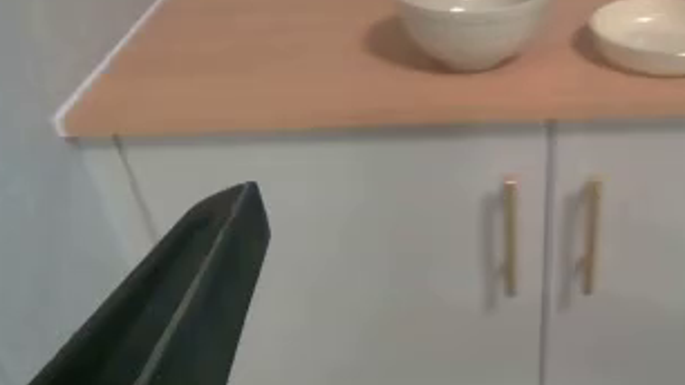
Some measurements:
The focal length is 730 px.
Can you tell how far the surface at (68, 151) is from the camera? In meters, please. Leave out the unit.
0.684
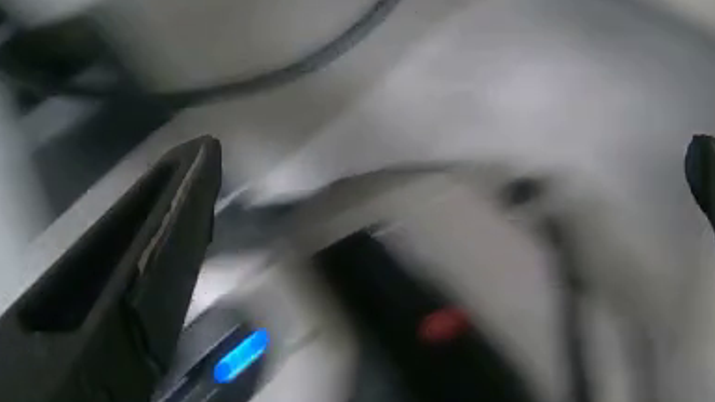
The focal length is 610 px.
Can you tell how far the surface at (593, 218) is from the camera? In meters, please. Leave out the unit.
0.805
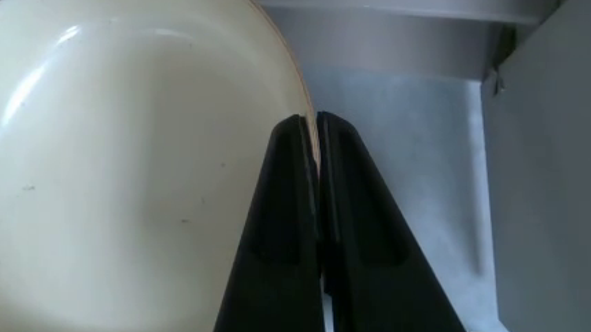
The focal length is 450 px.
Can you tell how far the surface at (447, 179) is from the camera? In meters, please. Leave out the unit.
0.859
